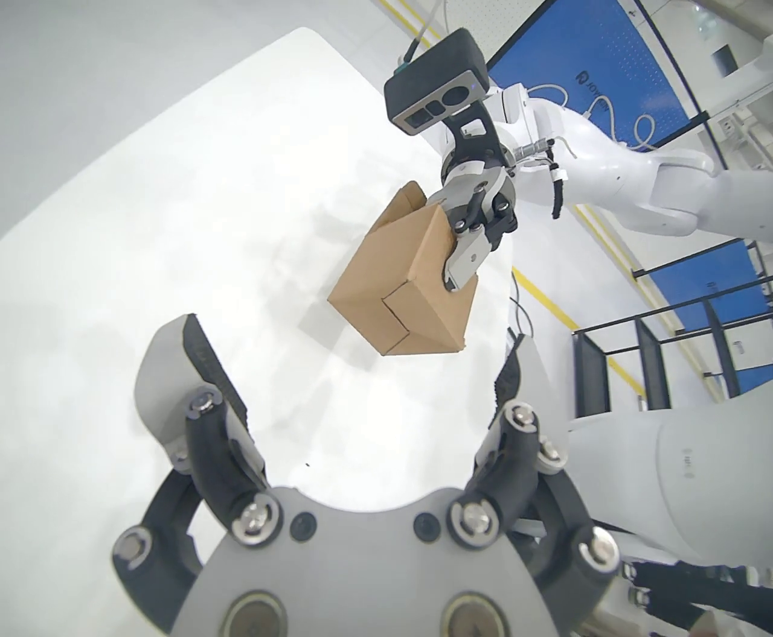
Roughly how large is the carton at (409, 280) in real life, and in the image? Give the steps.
Actual span ≈ 11.5 cm
Edge pixels: (365, 236), (464, 335)
Apparent span = sqrt((464 - 365)^2 + (335 - 236)^2) = 140 px
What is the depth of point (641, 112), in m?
2.11
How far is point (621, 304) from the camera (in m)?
2.70
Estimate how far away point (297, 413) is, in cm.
28.3
